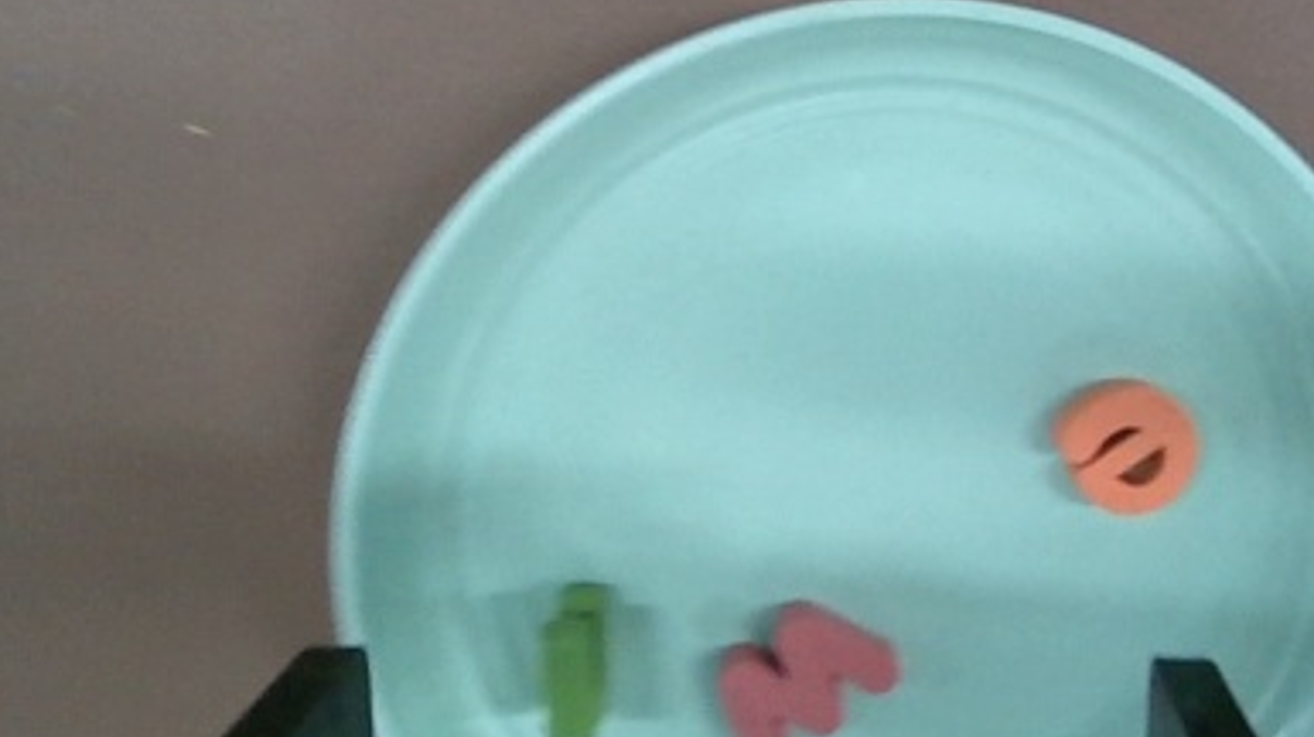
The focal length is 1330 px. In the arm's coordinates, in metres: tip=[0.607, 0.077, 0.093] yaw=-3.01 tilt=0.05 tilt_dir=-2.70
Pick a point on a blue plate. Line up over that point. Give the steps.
Blue plate: pixel (732, 356)
Going straight down, the gripper lands at: (773, 472)
Gap right in the image ≈ -0.007 m
Gap up in the image ≈ 0.023 m
Image right, in the arm's axes = (cos(yaw), sin(yaw)) = (cos(-3.01), sin(-3.01)) = (-0.991, -0.131)
Image up, in the arm's axes = (-sin(yaw), cos(yaw)) = (0.131, -0.991)
Move = gap right × image right + gap up × image up = -0.007 × (-0.991, -0.131) + 0.023 × (0.131, -0.991) = (0.010, -0.022) m
New position = tip + move = (0.607, 0.077) + (0.010, -0.022) = (0.617, 0.055) m
Distance to move = √(0.010² + (-0.022)²) = 0.024 m
Lined up to begin with (within 0.02 m)? 0.024 ≥ 0.02, so no
